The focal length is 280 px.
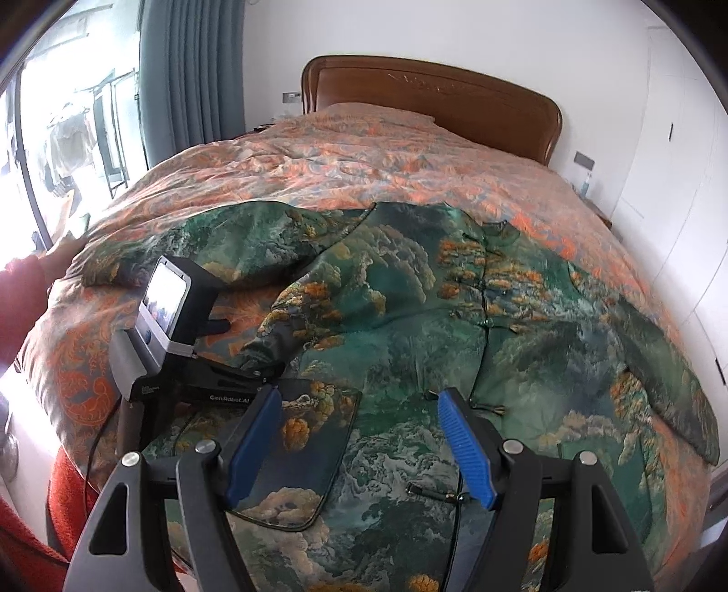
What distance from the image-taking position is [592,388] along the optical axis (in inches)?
9.60

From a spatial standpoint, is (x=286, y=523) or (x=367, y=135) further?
(x=367, y=135)

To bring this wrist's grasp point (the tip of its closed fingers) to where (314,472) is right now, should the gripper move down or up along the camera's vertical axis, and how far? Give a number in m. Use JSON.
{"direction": "down", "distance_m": 0.087}

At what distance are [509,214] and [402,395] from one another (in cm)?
57.2

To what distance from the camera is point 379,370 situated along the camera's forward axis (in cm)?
26.3

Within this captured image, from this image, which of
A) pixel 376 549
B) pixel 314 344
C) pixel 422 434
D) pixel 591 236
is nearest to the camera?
pixel 376 549

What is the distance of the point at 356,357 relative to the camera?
0.27 meters

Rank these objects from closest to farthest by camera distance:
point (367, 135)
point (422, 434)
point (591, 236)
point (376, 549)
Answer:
1. point (376, 549)
2. point (422, 434)
3. point (591, 236)
4. point (367, 135)

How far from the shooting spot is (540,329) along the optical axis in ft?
0.98

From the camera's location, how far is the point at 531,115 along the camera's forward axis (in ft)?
4.25

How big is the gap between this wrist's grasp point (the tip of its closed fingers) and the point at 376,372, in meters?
0.13

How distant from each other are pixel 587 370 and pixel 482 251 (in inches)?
9.54

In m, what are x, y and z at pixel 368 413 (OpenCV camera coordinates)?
(0.008, 0.087, 0.237)

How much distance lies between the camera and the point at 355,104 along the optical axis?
1.43 m

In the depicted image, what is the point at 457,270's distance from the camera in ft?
1.26

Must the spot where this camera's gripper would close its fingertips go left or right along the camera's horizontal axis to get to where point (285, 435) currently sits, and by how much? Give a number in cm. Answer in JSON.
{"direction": "left", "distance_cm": 6.3}

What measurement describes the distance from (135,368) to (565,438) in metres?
0.40

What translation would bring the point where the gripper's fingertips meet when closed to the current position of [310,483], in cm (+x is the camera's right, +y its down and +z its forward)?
(-3.9, 9.3, 5.5)

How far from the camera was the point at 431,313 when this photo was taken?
31.0 centimetres

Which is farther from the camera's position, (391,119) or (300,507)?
(391,119)

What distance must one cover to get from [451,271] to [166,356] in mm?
360

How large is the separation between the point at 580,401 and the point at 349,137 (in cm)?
137.9

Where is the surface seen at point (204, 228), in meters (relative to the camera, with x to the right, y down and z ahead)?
(-0.232, -0.128, 0.357)

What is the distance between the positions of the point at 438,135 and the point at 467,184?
2.942ft

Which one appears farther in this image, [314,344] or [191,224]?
[191,224]

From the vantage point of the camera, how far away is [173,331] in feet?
0.60

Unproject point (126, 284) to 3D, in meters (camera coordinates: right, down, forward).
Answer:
(-0.350, -0.045, 0.311)
